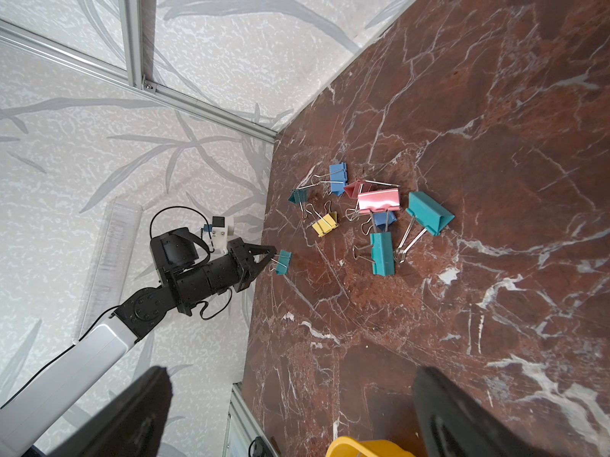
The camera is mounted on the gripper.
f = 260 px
what depth is the point at 39,64 at
565 millimetres
Next, the distance between the point at 516,348 and the point at 39,64.
976 millimetres
The point at 228,237 vs the point at 516,348, which is nearer the lens?
the point at 516,348
How far away does the point at 152,168 sit from the point where this was shot?
675 millimetres
Is the point at 488,401 more than 390 millimetres from where the picture was taken? Reply YES or NO.
NO
What's the range from the camera to the point at 462,214?
277 millimetres
